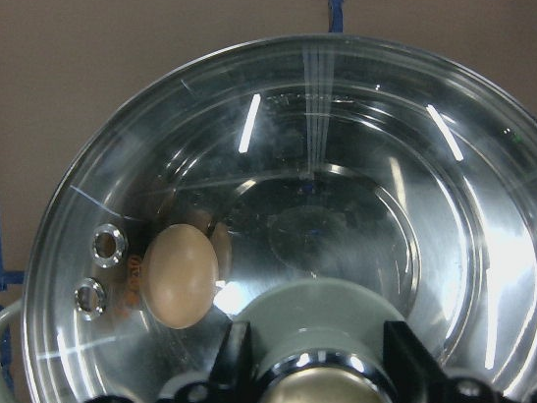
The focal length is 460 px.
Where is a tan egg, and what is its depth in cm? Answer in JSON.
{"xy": [179, 274], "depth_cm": 25.1}
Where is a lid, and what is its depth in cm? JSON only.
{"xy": [366, 162], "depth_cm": 27.8}
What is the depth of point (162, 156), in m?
0.219
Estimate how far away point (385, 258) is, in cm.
29.5
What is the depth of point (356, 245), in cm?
29.7
